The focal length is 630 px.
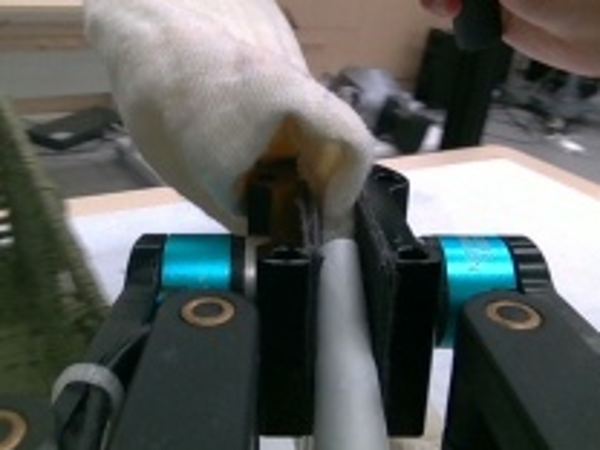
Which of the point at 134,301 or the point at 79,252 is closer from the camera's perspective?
the point at 134,301

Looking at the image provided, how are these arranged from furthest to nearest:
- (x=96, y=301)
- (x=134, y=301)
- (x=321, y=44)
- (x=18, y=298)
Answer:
1. (x=321, y=44)
2. (x=18, y=298)
3. (x=96, y=301)
4. (x=134, y=301)

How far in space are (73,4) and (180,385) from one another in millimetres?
1637

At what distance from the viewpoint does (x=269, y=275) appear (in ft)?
0.263

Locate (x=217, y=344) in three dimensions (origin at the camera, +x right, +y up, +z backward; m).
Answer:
(-0.009, -0.012, -0.066)

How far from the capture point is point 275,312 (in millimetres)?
81

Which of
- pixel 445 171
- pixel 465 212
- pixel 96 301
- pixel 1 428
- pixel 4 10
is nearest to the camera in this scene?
pixel 1 428

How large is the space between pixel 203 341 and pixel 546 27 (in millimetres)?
271

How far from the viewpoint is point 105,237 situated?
48.4 cm

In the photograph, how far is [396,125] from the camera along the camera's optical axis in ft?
8.933

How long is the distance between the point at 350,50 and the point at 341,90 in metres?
0.640

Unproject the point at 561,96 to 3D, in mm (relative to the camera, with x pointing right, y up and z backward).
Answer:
(1595, 793, -3902)

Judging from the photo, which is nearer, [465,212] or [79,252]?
[79,252]

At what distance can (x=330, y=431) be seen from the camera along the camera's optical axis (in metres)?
0.079

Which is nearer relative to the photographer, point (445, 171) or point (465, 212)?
point (465, 212)

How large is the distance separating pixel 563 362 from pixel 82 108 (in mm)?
2737

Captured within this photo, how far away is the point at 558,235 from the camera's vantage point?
24.04 inches

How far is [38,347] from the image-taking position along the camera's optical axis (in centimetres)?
35.2

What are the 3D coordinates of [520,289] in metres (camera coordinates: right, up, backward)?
(0.028, -0.008, -0.084)

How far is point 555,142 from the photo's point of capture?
3377 mm

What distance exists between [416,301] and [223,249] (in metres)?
0.027

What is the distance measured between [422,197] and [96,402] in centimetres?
60.3

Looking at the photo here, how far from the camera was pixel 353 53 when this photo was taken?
3.438 meters
